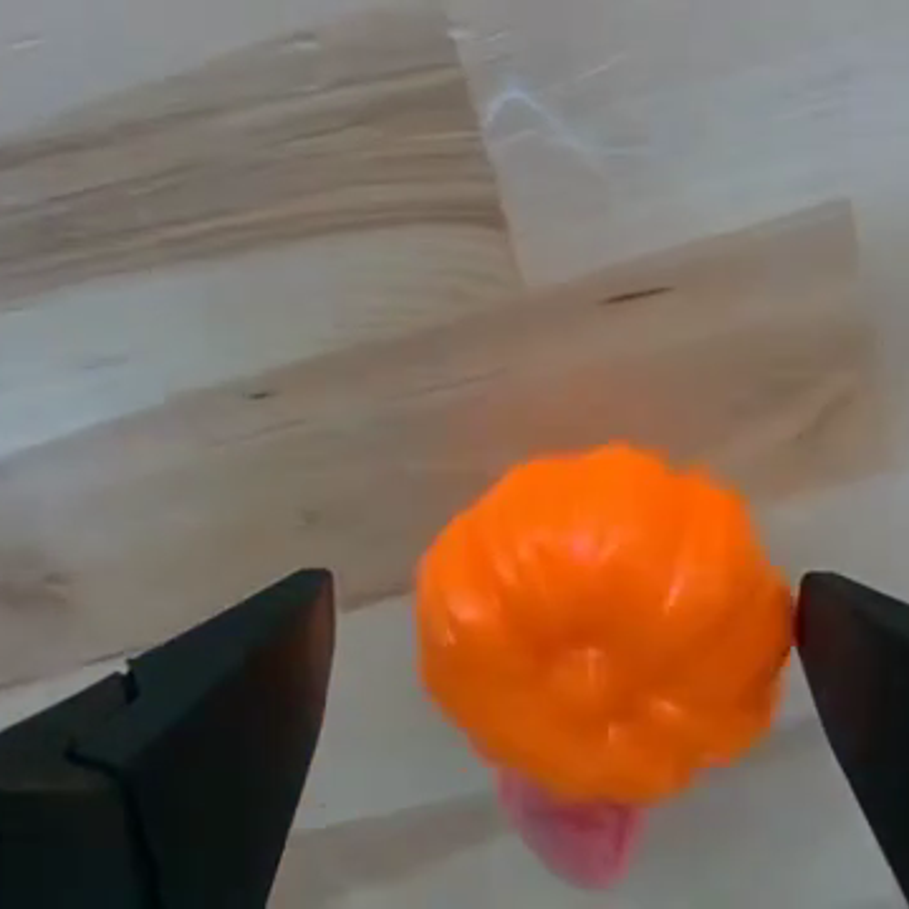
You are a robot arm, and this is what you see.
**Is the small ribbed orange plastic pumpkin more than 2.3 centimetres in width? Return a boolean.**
True

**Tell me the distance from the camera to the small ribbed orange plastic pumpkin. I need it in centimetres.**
9.6 centimetres.

